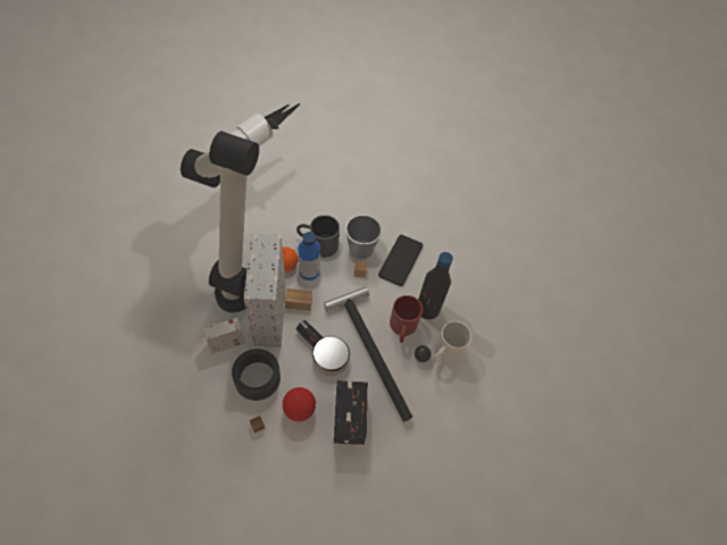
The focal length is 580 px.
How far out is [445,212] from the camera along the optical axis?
158.6 centimetres

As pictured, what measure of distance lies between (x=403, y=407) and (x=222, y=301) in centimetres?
48.2

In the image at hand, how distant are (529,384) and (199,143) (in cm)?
109.6

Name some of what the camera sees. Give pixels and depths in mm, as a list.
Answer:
- box [224, 335]: 1276 mm
- mug [325, 231]: 1507 mm
- phone [400, 260]: 1485 mm

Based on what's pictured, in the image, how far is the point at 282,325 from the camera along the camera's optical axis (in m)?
1.351

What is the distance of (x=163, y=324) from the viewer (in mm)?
1357

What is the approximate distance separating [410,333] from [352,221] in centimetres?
31.2

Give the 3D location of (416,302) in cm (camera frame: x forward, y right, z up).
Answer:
(136.1, 12.3, -7.0)

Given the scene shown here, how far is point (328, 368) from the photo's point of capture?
1292 millimetres

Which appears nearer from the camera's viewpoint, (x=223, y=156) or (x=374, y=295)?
(x=223, y=156)

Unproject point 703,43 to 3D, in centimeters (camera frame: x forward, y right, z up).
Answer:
(205.9, 120.0, 80.7)

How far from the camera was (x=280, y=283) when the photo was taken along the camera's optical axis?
49.04 inches

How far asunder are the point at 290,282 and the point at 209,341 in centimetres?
26.1

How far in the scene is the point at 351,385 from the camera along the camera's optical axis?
4.053 feet

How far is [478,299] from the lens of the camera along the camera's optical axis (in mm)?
1452

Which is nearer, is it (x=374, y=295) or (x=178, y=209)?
(x=374, y=295)

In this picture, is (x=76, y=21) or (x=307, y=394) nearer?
(x=307, y=394)

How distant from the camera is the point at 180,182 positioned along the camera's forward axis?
1577 millimetres
